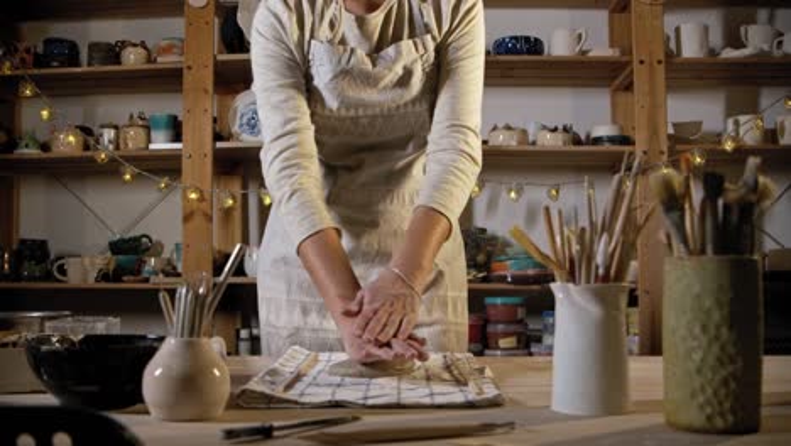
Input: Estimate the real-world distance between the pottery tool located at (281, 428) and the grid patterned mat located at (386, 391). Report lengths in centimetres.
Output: Approx. 30.2 centimetres
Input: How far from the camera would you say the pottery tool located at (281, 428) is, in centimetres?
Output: Approx. 163.3 centimetres
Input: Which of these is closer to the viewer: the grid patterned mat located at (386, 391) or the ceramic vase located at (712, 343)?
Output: The ceramic vase
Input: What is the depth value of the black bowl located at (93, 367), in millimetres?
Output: Approx. 1766 millimetres
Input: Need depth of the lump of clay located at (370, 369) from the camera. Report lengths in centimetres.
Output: Approx. 205.3 centimetres
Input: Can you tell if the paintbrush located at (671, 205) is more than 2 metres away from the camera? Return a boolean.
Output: False
